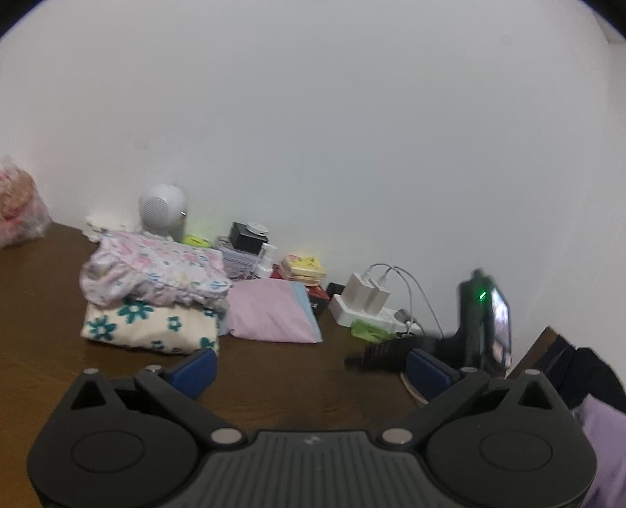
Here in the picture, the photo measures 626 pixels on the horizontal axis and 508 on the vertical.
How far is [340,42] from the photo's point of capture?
1.291ft

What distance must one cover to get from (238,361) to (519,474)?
0.327 m

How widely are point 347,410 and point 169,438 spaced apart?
0.312m

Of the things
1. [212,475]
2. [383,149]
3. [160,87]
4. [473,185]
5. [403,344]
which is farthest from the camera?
[473,185]

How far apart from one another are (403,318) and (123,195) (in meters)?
0.599

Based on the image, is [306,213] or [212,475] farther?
[306,213]

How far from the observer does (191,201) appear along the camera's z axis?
1.536 ft

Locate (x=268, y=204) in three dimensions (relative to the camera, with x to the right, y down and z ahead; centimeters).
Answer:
(-8.1, -14.2, 51.2)

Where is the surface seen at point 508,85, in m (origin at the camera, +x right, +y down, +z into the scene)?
(0.514, -0.516, 0.492)

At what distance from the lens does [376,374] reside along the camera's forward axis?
42.9 cm

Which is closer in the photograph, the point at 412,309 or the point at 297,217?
the point at 297,217

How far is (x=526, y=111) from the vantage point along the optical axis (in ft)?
1.763

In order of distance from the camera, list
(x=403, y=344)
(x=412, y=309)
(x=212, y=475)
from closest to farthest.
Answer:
(x=212, y=475) → (x=403, y=344) → (x=412, y=309)

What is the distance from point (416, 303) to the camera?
71.1cm

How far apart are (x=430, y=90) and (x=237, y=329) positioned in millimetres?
589

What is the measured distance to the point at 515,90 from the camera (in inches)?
19.72

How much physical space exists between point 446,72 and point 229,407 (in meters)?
0.722

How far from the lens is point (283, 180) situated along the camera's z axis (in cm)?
50.0

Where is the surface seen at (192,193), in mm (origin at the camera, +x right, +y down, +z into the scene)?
(-213, -157, 463)

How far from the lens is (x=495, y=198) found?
0.640 m

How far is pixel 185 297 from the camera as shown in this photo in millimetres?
256

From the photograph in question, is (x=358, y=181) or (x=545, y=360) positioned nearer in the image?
(x=358, y=181)

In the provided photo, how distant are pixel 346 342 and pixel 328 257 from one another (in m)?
0.190
